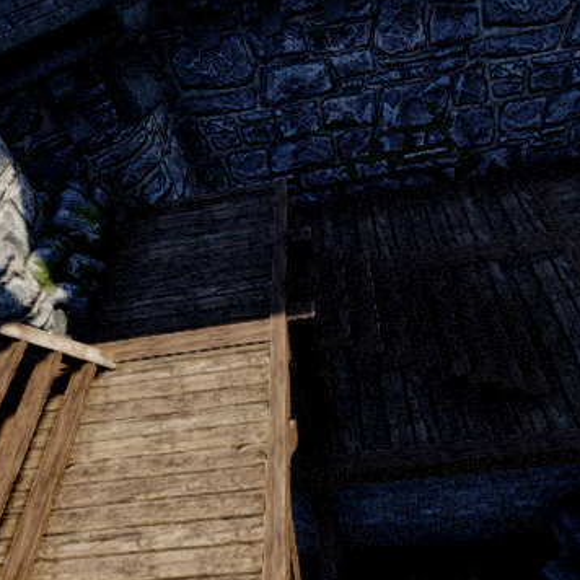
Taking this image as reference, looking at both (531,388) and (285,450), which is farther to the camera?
(531,388)

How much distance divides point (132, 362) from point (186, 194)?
486 cm

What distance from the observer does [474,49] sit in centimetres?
924

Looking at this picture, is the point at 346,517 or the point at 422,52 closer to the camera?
the point at 346,517

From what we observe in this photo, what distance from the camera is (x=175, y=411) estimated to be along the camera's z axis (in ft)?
16.1

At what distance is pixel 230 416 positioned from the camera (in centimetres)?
472

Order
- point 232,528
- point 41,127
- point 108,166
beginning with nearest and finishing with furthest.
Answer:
1. point 232,528
2. point 41,127
3. point 108,166

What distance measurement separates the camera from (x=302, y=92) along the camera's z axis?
9.67 m

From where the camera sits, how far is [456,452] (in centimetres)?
613

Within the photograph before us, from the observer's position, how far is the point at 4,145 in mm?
6262

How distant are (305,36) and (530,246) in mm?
4966

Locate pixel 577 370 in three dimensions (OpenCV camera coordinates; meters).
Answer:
(3.80, 1.09, 6.74)

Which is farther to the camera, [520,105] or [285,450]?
[520,105]

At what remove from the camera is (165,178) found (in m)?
8.75

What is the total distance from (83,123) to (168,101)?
2.73 metres

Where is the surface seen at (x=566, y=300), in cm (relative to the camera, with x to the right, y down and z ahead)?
(409, 20, 773)

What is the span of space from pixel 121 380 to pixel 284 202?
3292 millimetres

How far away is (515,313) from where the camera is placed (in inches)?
291

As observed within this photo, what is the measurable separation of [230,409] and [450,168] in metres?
7.62

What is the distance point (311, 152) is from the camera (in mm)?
10341

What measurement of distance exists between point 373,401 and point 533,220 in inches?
184

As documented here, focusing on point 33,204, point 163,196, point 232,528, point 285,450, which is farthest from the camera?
point 163,196

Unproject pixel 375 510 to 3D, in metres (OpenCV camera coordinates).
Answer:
(1.40, 3.62, 8.00)
